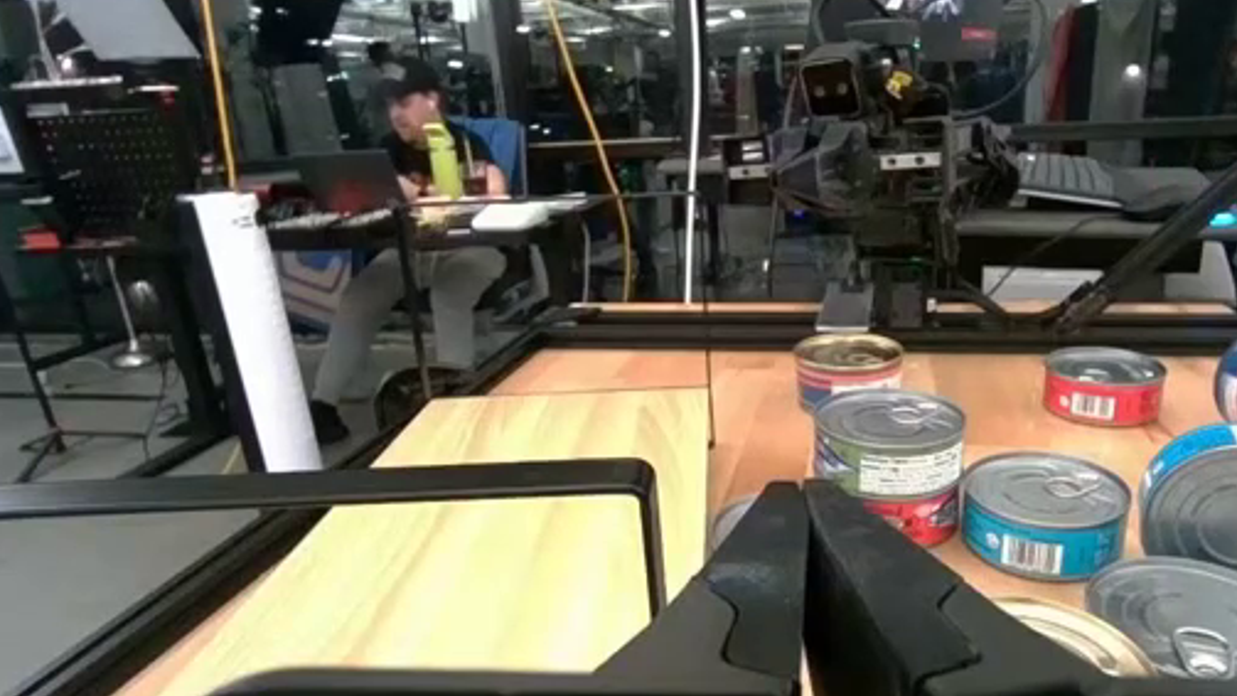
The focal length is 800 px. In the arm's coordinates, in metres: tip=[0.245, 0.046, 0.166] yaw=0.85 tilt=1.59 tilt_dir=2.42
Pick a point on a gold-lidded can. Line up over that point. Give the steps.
Gold-lidded can: pixel (1105, 635)
Spot straight below the gripper: below the image
Gap right in the image ~ 0.123 m
Gap up in the image ~ 0.155 m
Image right, in the arm's axes = (cos(yaw), sin(yaw)) = (cos(0.85), sin(0.85)) = (0.660, 0.751)
Image up, in the arm's axes = (-sin(yaw), cos(yaw)) = (-0.751, 0.660)
Move = gap right * image right + gap up * image up = 0.123 * (0.660, 0.751) + 0.155 * (-0.751, 0.660) = (-0.035, 0.195) m
Goal = tip + move = (0.245, 0.046) + (-0.035, 0.195) = (0.210, 0.241) m
Distance to move = sqrt((-0.035)**2 + 0.195**2) = 0.198 m
Lined up already (within 0.02 m)? 0.198 >= 0.02, so no
